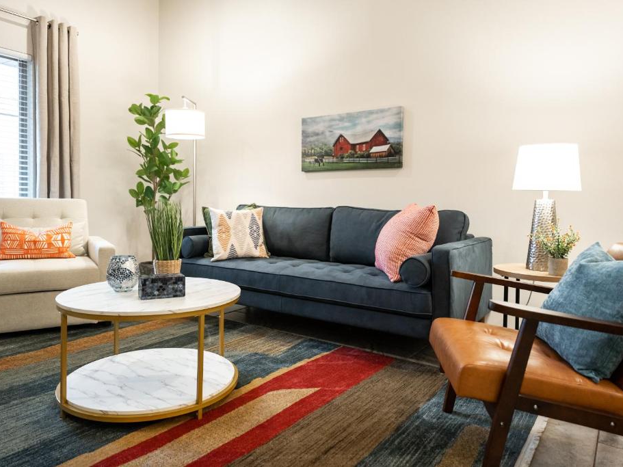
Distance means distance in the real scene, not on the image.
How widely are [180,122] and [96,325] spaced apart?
5.76 ft

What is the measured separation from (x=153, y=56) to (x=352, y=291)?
3.77 metres

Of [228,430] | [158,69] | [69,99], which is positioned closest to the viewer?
[228,430]

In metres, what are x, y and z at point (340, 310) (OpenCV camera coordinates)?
(0.17, 0.45, 2.75)

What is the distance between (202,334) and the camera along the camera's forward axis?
181 cm

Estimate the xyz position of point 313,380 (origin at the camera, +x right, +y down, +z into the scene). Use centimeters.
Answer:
(1, 71, 225)

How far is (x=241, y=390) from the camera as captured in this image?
2.10 metres

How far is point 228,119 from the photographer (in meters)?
4.52

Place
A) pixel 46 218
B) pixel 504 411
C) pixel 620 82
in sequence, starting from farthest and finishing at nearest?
pixel 46 218 > pixel 620 82 > pixel 504 411

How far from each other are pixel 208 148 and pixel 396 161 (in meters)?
2.04

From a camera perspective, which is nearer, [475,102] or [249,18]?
[475,102]

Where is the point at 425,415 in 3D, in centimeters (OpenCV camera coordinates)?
(47, 74, 192)

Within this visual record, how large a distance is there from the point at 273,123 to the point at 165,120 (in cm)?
93

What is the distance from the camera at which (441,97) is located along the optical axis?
3393 millimetres

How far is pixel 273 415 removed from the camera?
187cm

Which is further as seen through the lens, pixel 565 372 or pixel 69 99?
pixel 69 99

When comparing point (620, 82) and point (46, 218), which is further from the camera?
point (46, 218)

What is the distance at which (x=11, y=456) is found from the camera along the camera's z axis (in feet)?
5.01

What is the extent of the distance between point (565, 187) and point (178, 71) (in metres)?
3.93

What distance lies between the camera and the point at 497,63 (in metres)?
3.19

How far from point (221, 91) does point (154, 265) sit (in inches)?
118

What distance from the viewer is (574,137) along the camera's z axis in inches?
116

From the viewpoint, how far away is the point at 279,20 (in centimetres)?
415
